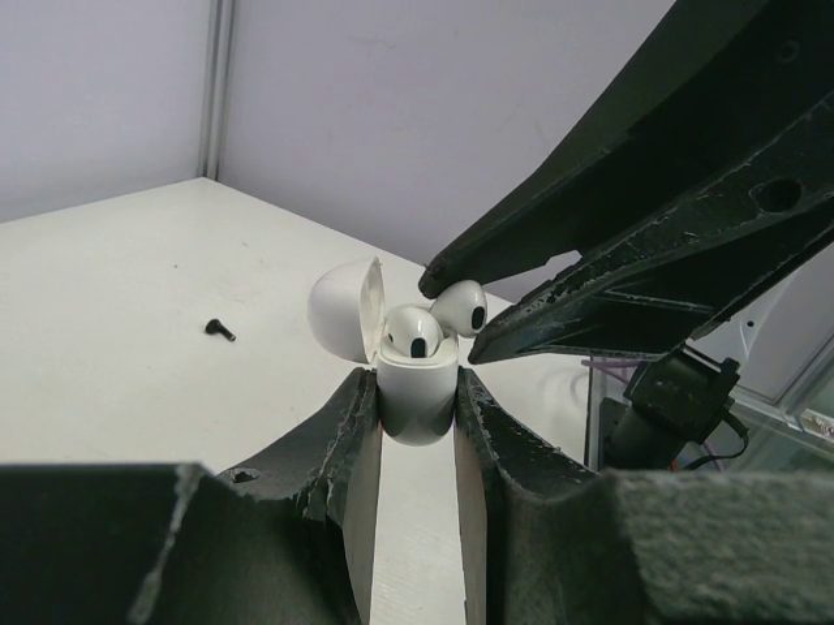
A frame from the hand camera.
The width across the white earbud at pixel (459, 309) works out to 0.5 inches.
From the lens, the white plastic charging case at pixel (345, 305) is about 5.0 inches away.
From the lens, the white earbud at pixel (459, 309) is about 5.2 inches away.
